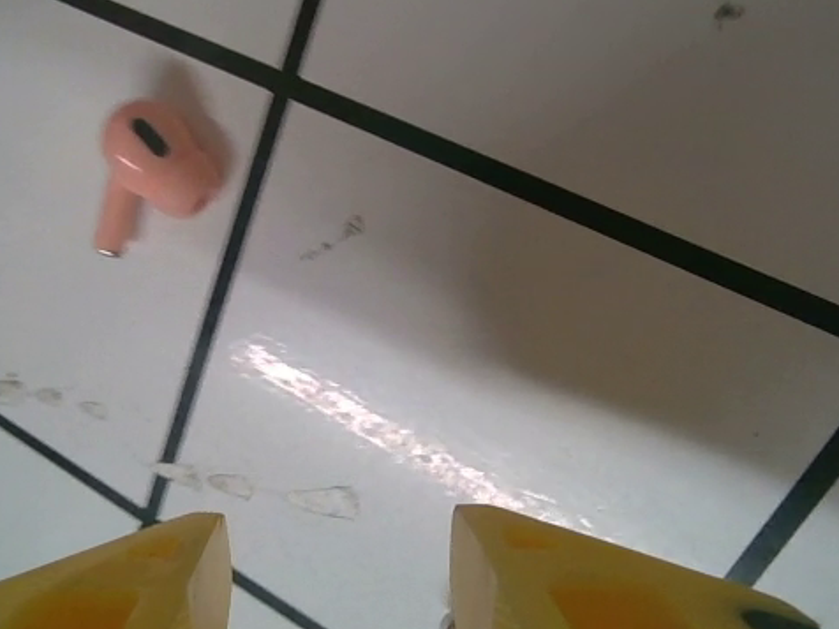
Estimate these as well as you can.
To pass between the white tile located at [473, 351] and the tiny pale-pink teardrop earbud located at [155, 159] without going around either, which side of the white tile located at [473, 351] should the fingers skim past, right or left?
=> left
Before grasping, the arm should get the tiny pale-pink teardrop earbud located at [155, 159] into the image centre. Should the camera yaw left or right?
=> left
